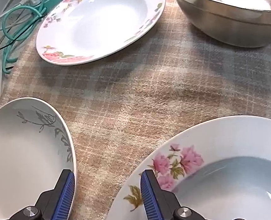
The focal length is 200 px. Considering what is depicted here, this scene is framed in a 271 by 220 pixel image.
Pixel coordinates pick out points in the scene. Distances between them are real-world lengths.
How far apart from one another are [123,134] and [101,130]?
24 millimetres

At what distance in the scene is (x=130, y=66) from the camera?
0.688 feet

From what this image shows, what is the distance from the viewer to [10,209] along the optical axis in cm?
17.4

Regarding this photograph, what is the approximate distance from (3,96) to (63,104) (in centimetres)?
12.2

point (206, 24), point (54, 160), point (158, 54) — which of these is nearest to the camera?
point (206, 24)

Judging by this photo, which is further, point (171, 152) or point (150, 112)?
point (150, 112)

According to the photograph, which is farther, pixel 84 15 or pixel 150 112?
pixel 84 15

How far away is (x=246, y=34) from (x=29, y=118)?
0.24 metres

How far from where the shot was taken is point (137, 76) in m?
0.20

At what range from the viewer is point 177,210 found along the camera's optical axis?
78 millimetres

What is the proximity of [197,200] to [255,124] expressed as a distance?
2.86 inches

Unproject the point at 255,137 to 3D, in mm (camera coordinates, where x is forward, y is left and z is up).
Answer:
(128, -93, -19)

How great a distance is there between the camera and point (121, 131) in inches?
7.23

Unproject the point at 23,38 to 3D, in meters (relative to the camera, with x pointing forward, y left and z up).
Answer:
(0.356, 0.238, 0.164)

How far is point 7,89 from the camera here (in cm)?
25.4

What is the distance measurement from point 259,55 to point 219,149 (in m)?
0.12

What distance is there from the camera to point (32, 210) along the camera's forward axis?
6.8cm

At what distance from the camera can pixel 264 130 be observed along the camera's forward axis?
0.415 feet

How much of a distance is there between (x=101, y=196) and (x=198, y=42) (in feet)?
0.62

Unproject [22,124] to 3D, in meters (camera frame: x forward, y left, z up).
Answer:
(0.211, 0.138, -0.016)

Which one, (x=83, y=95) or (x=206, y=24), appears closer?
(x=206, y=24)

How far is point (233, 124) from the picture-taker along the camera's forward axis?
13.4 centimetres

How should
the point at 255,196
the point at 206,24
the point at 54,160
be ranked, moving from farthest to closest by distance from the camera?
the point at 54,160 → the point at 206,24 → the point at 255,196
